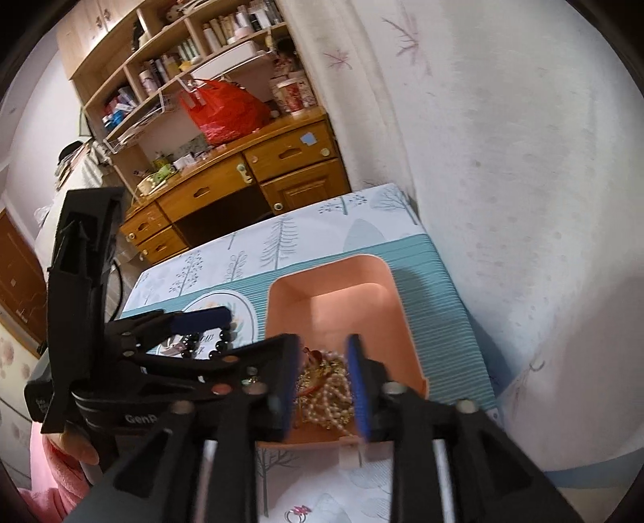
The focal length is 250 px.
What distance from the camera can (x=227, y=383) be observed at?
9.9 cm

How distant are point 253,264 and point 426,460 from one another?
365mm

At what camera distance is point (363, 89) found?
0.41 metres

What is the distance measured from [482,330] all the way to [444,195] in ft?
0.48

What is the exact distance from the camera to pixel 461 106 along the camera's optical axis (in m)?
0.10

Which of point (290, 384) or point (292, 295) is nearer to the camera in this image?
point (290, 384)

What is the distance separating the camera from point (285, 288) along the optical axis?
0.27 metres

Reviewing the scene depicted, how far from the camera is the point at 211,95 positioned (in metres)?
0.73

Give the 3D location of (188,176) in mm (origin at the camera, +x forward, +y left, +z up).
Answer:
(848, 560, 416)

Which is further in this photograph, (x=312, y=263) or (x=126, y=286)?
(x=126, y=286)

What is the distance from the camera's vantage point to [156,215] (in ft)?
3.14

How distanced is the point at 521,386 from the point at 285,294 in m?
0.25

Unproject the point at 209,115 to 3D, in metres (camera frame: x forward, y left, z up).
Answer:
(0.779, 0.472, 0.672)

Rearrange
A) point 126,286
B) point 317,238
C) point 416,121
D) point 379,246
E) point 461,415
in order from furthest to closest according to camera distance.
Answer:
1. point 126,286
2. point 317,238
3. point 379,246
4. point 416,121
5. point 461,415

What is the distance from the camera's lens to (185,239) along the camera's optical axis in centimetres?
108.4

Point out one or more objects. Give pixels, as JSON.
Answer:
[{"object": "pink tray", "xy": [387, 294]}, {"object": "pearl necklace", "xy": [330, 398]}, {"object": "pink ring", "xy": [298, 511]}]

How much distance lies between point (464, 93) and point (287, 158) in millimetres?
859

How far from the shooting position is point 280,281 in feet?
0.88
